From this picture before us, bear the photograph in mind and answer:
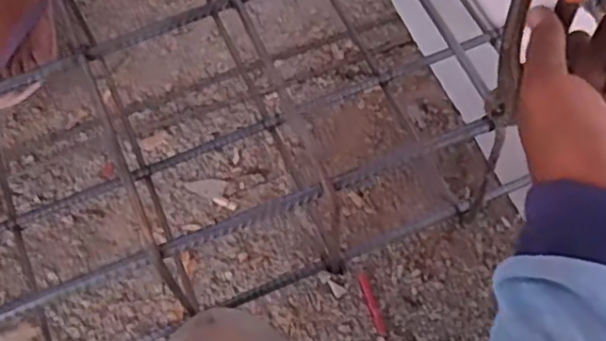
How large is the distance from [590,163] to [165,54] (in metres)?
0.766

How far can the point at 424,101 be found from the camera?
36.29 inches

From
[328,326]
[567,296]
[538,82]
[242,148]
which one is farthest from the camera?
[242,148]

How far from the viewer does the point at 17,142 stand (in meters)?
0.923

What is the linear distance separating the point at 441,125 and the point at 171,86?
0.385m

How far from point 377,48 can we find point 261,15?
181mm

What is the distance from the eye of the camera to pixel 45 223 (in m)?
0.871

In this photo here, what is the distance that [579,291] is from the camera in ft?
0.984

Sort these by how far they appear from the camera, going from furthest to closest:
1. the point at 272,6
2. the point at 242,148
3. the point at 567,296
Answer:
the point at 272,6, the point at 242,148, the point at 567,296

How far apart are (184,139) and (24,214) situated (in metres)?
0.231

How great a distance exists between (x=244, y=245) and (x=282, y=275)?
6.4cm

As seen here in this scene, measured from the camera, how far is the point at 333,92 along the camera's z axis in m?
0.940

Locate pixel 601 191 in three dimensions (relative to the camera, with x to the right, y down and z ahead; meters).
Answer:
(0.142, 0.010, 0.320)

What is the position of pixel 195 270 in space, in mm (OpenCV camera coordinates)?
(-136, 127, 835)

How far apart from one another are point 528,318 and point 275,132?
634 mm

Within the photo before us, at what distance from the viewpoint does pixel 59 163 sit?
911 mm

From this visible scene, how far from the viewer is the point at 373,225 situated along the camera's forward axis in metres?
0.853

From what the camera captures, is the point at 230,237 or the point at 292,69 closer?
the point at 230,237

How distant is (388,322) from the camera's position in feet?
2.628

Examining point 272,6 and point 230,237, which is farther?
point 272,6

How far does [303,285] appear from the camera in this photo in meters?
0.824

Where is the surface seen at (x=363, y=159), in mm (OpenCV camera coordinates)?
(81, -14, 895)
